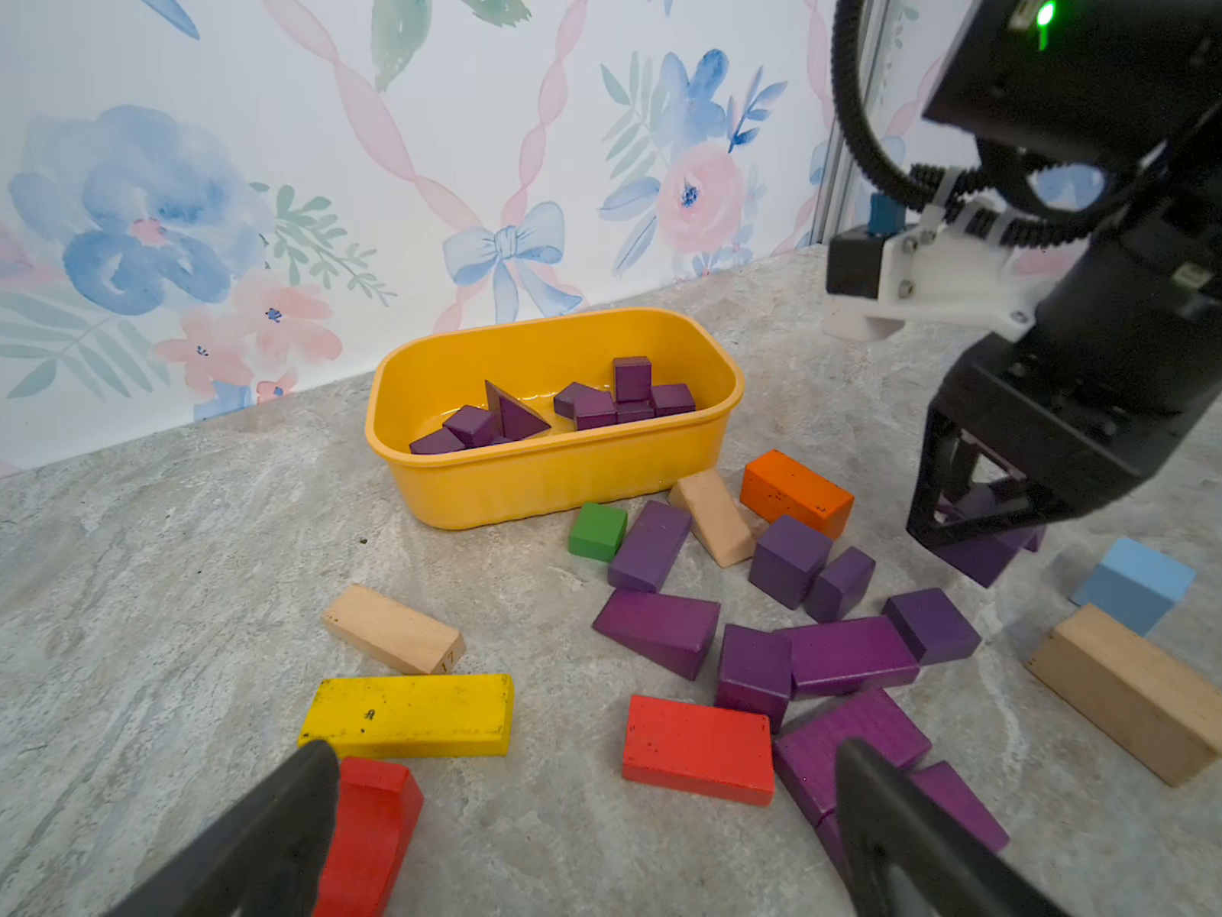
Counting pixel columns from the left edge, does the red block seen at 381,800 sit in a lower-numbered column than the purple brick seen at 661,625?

yes

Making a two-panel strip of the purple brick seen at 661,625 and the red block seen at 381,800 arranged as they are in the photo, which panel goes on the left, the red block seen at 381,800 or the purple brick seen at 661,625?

the red block

